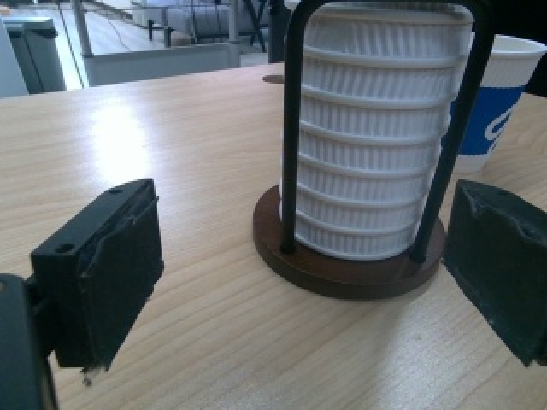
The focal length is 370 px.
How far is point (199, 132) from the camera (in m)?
0.34
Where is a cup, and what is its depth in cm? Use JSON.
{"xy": [518, 53], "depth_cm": 23.2}
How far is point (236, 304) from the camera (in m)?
0.17
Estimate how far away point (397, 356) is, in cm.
15.0
